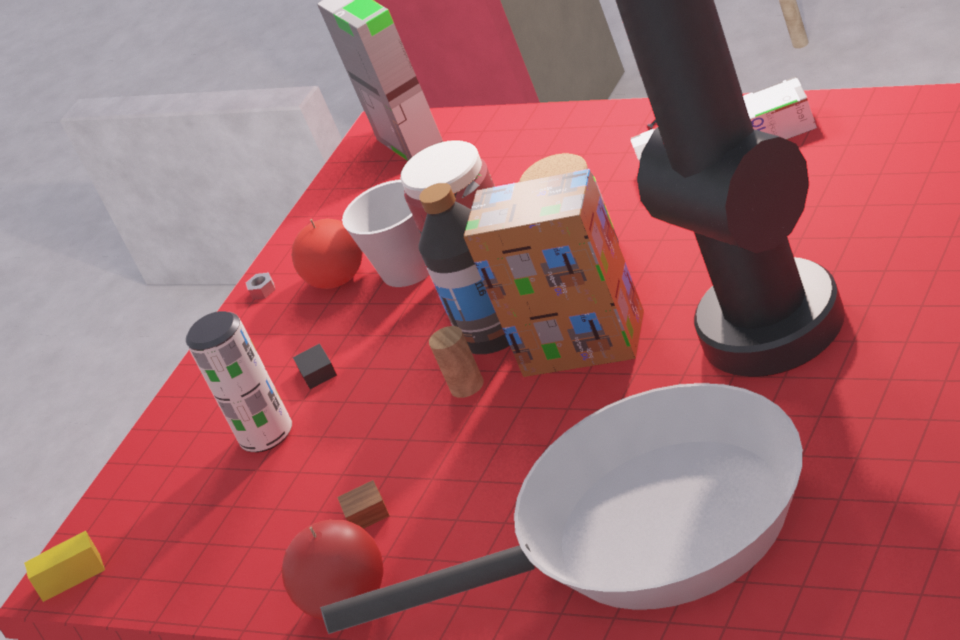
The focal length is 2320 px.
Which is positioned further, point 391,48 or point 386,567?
point 391,48

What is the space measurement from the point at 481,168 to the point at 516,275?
0.596 feet

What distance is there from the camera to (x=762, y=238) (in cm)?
191.3

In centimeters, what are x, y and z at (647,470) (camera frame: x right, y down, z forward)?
(14.0, 12.6, 193.9)

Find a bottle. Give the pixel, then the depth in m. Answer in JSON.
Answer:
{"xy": [457, 271], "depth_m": 2.097}

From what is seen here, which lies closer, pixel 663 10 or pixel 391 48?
pixel 663 10

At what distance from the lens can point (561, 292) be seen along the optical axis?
2036mm

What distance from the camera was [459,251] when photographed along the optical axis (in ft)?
6.848

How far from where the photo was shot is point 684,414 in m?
1.947

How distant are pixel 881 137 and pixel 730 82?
0.392 meters

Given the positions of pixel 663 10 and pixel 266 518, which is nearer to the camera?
pixel 663 10

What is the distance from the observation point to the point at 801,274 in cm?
202.6

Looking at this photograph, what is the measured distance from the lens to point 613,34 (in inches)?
166.00

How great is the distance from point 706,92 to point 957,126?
0.426 meters

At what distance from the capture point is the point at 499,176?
2.392m

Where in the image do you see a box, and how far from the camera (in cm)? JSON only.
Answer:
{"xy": [381, 75], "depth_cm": 239.8}

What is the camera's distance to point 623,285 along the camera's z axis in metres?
2.071

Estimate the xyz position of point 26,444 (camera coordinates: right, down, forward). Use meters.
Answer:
(-0.745, 0.205, 3.812)

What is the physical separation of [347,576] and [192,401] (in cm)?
43.4
